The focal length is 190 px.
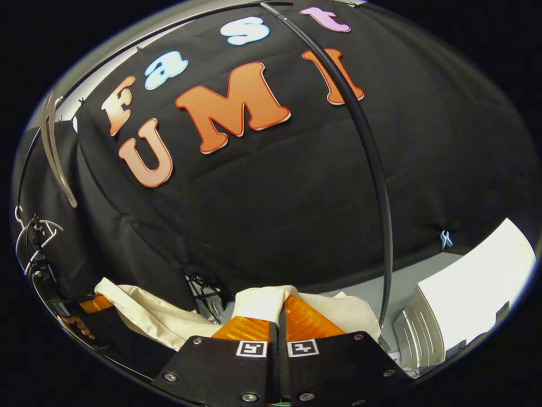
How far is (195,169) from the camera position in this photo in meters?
0.706

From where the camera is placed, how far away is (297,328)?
8.3 centimetres

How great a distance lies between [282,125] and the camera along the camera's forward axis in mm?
615

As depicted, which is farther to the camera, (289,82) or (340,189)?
(340,189)

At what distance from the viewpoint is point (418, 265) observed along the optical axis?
0.867 meters

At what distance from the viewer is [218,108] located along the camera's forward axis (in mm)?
574

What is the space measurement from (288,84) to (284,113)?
0.139m

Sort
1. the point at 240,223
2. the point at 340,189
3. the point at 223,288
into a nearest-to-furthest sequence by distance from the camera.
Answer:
the point at 340,189 < the point at 240,223 < the point at 223,288

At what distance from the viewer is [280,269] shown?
978 millimetres

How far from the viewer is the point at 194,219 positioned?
0.840 metres

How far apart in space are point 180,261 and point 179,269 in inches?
2.79

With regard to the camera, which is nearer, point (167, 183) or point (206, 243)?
point (167, 183)

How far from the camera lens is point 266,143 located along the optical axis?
25.58 inches

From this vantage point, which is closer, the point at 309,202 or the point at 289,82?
the point at 289,82

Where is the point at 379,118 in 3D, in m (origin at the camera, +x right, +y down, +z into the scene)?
(0.454, -0.406, 0.578)

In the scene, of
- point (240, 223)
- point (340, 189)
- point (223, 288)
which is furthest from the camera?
point (223, 288)

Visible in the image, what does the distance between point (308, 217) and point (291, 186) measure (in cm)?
18.7

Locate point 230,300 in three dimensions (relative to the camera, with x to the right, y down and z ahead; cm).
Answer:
(-32.7, 88.1, 123.3)

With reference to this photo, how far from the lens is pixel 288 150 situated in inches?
26.07

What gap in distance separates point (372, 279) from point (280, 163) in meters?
1.046

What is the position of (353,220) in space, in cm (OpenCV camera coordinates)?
(40.0, 9.3, 80.5)

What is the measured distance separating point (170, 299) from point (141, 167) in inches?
35.44

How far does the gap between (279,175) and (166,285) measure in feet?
3.249
